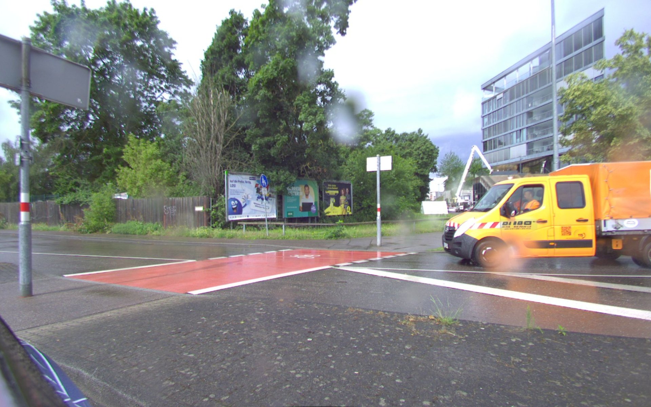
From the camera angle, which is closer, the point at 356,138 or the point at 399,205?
the point at 399,205

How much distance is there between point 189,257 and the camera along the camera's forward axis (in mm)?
18070

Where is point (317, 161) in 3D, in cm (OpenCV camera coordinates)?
(-17, -239, 2033)

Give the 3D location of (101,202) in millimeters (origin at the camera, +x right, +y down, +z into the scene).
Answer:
(-13533, 7, 20902)

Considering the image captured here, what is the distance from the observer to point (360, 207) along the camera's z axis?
29631 millimetres

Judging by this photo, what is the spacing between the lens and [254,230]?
19147mm

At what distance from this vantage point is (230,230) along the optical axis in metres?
16.6

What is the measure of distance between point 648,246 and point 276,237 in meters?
12.3

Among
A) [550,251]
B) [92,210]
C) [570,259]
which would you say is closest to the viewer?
[570,259]

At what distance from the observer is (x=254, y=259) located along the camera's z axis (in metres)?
19.5

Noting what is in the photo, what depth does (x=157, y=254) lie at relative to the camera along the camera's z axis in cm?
1915

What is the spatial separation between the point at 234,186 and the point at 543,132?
67039 mm

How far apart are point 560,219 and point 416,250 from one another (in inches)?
187

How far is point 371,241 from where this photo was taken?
14797mm

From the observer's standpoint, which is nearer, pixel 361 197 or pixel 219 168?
pixel 219 168

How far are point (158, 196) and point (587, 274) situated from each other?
21133mm

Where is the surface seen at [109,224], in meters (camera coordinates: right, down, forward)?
(-12.77, 1.32, 20.46)

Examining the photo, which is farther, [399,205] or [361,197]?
[361,197]

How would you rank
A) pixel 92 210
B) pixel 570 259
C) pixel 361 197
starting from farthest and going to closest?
pixel 361 197 → pixel 92 210 → pixel 570 259

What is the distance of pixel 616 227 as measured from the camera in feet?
25.6

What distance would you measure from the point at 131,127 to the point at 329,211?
22.9 m

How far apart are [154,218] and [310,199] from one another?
32.6ft

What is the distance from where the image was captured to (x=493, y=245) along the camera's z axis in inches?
330
